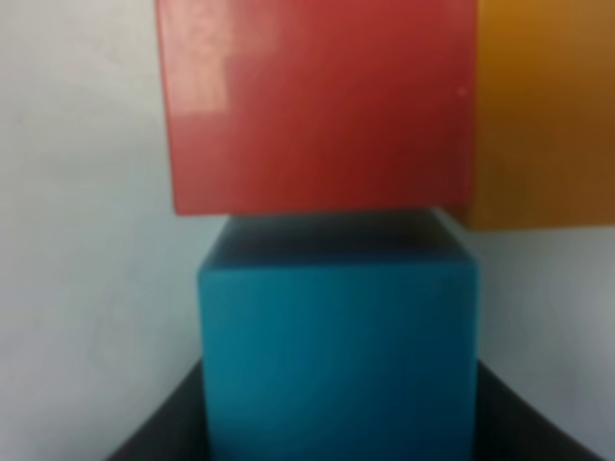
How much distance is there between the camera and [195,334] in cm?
11.8

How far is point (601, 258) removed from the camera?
113 mm

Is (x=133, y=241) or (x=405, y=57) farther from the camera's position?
(x=133, y=241)

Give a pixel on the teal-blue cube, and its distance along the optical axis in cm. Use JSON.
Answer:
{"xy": [336, 355], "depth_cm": 8.4}

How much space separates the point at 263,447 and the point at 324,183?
4.1 centimetres

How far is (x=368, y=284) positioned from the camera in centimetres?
8.1

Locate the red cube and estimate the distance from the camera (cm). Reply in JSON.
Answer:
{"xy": [317, 105], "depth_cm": 7.6}

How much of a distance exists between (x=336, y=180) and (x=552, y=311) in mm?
62

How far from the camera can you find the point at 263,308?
0.270 ft

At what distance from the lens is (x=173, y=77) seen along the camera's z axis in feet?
0.245

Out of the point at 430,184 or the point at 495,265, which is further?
the point at 495,265

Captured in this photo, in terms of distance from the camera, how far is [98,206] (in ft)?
0.363

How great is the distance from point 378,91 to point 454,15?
1.3 cm

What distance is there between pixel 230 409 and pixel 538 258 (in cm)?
6.6

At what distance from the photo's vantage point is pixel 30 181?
0.353 feet

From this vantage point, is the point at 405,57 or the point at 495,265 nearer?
the point at 405,57

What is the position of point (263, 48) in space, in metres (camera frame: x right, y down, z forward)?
(-0.005, -0.024, 0.074)

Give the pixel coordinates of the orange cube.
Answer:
(544,115)

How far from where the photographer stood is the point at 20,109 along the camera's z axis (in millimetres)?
105

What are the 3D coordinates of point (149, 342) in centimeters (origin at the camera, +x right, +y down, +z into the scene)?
(-3.1, 2.2, 11.7)
